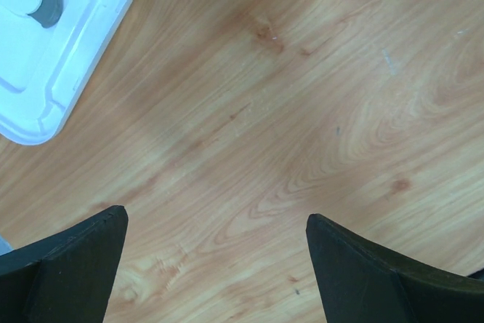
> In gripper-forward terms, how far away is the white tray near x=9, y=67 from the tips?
Roughly 0.161 m ahead of the tips.
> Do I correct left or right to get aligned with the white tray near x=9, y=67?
Left, as far as I can tell.
